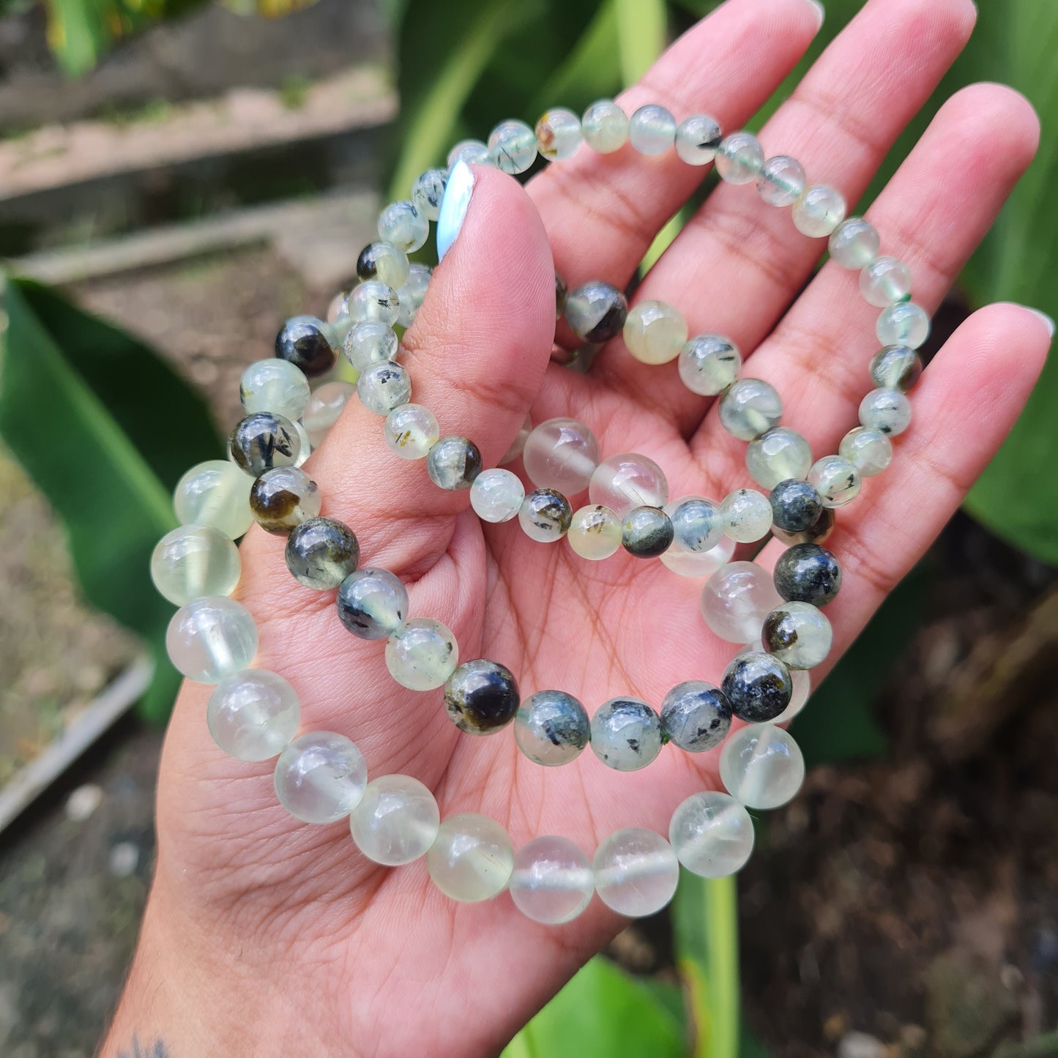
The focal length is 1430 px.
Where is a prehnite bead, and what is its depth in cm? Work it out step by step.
Location: (321, 777)
Edge pixels: (290, 813), (351, 742)
Span in pixels = √((351 - 290)² + (813 - 742)²) = 94 px
True span ≈ 1.0 cm
Distance from the camera = focal length × true span / span in pixels = 1430 × 1.0 / 94 = 15.2 cm
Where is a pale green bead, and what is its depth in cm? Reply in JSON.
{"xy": [195, 564], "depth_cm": 15.9}
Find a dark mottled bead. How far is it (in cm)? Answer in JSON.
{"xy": [482, 696], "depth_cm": 15.3}
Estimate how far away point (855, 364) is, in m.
0.186
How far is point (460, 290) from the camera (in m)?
0.151
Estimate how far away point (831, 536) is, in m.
0.175
